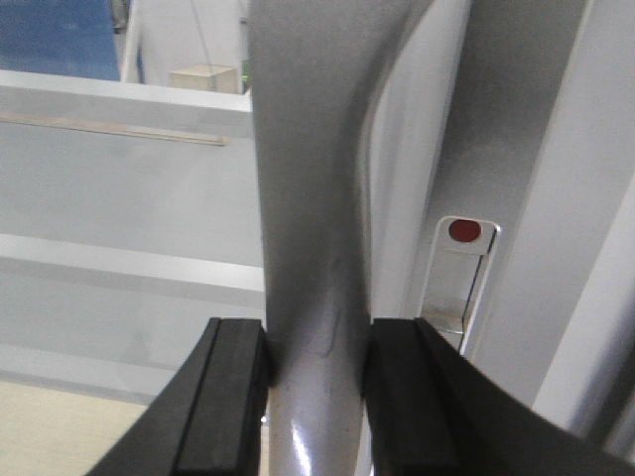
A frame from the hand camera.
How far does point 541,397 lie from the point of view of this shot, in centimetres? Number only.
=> 24.1
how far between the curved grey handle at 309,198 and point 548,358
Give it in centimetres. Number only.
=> 19.4
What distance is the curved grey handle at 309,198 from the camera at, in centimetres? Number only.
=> 8.3
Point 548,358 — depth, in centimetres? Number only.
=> 22.9
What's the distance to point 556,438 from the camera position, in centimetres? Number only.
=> 6.7
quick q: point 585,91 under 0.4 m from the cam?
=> yes
